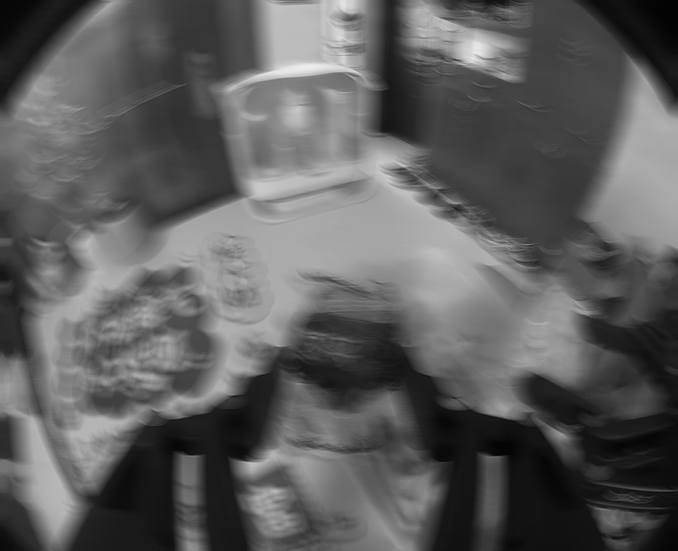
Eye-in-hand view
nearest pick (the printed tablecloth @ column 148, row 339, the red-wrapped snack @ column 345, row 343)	the red-wrapped snack
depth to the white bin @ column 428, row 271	365 millimeters
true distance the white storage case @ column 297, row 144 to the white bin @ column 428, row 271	321 millimeters
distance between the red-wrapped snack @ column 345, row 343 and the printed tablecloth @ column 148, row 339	413 millimeters
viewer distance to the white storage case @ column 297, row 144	424 millimeters
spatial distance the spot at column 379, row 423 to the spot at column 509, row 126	1721 millimeters
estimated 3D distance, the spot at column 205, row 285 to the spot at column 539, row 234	1750 millimeters
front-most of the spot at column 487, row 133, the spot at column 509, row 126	the spot at column 509, row 126
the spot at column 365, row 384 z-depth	90 millimeters
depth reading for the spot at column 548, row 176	1028 millimeters
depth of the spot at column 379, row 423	255 millimeters
